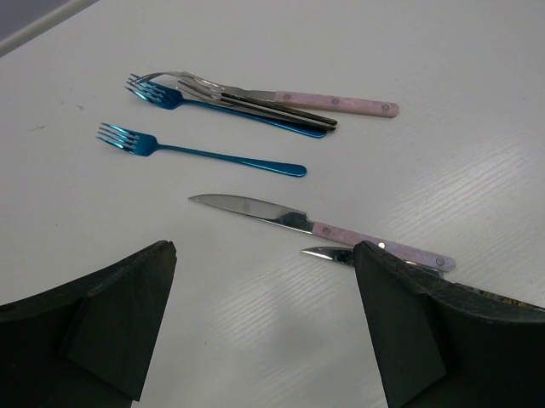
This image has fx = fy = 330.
If we want the knife at x=271, y=212 and the blue fork at x=167, y=98 less likely to touch, which way should the blue fork at x=167, y=98 be nudged sideways in the picture, left or right? Answer: left
To find the knife at x=271, y=212 in the image after spotting the blue fork at x=167, y=98, should I look right or left? Answer: right
